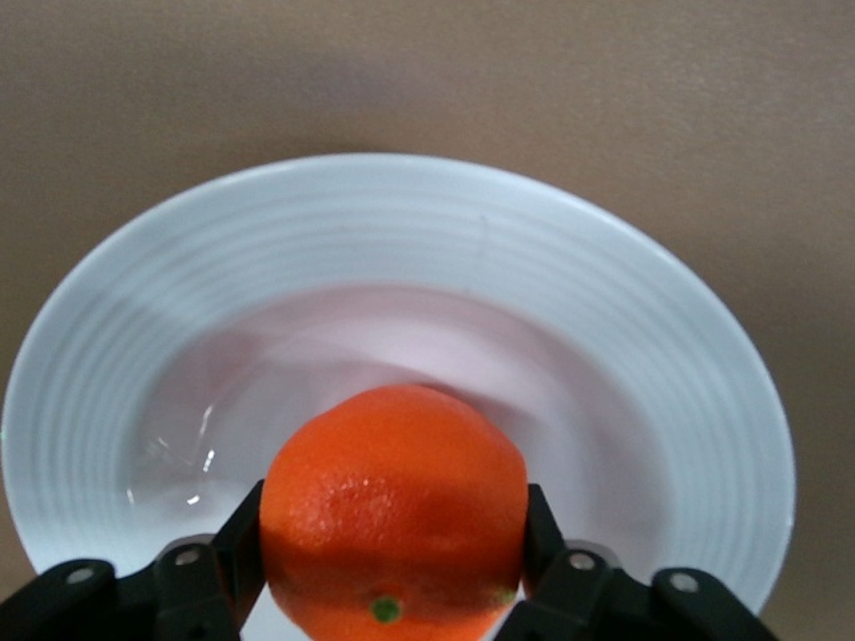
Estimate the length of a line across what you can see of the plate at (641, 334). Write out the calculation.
True size: about 19.2 cm
Edges: (21, 351), (776, 394)
Apparent size = sqrt((776 - 21)^2 + (394 - 351)^2) = 756 px
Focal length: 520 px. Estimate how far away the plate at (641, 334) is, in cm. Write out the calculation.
Depth = focal length * true size / apparent size = 520 * 19.2 / 756 = 13.2 cm
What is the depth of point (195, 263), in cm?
12.6
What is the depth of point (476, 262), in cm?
12.8
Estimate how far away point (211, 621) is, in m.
0.08
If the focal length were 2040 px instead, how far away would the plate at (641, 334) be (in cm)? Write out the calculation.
Depth = focal length * true size / apparent size = 2040 * 19.2 / 756 = 51.8 cm
